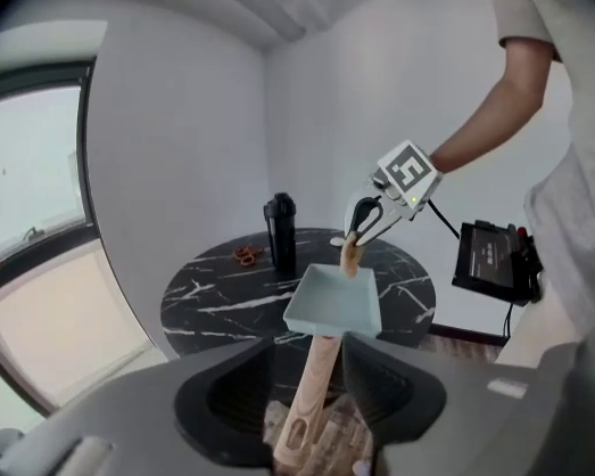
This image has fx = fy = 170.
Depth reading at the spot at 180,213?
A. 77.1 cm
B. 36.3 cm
A.
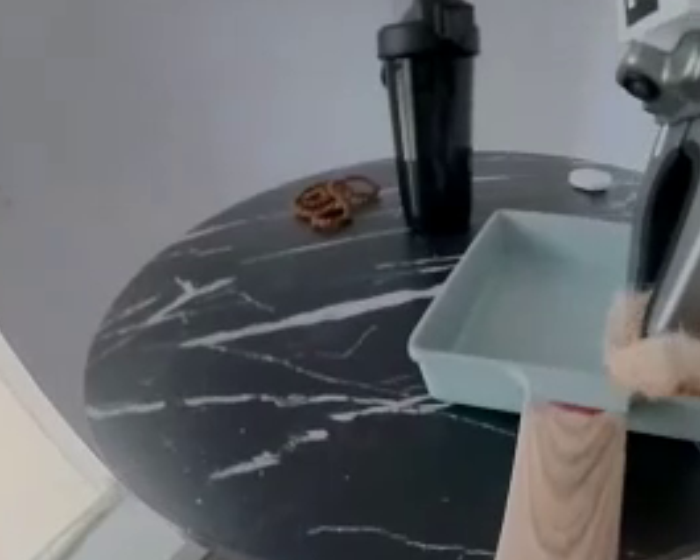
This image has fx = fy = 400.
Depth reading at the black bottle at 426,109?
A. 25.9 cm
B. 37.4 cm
B.
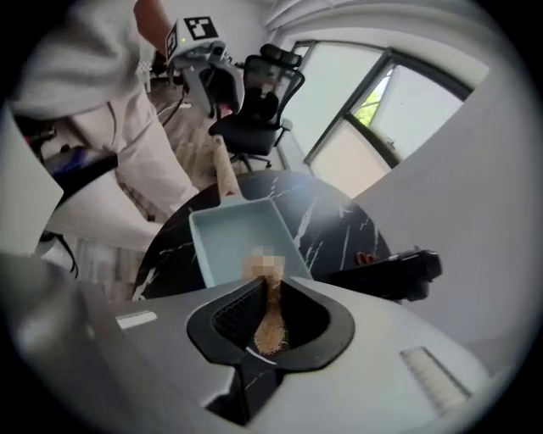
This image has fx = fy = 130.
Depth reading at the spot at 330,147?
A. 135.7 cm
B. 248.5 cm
A.
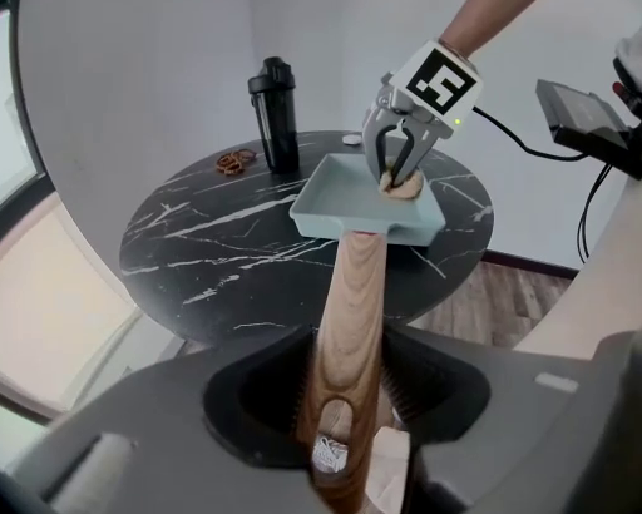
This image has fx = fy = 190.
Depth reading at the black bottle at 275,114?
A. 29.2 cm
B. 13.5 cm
A.
